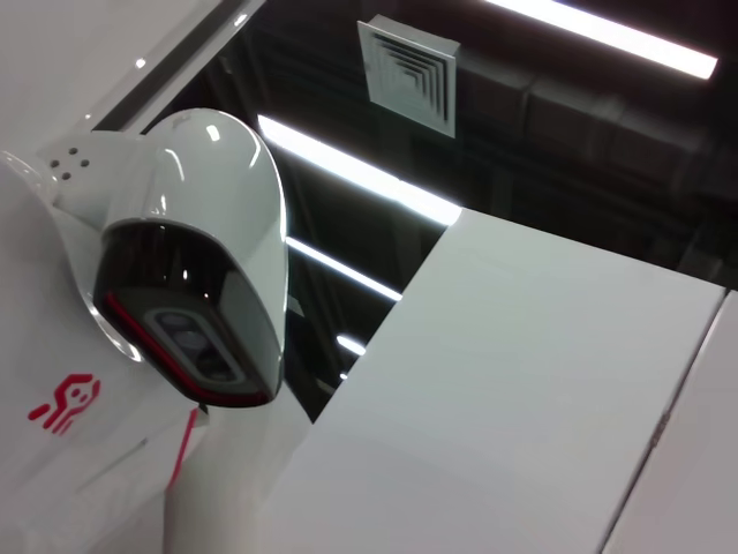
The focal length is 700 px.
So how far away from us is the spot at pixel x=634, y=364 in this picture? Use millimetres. approx. 889 millimetres
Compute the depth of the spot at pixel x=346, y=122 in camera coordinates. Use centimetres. approx. 396.9 centimetres
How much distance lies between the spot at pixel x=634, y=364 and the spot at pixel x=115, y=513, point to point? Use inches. approx. 26.8 inches
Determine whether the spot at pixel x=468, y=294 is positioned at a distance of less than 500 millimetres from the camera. no
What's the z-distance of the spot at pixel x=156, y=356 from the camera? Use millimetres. approx. 310 millimetres
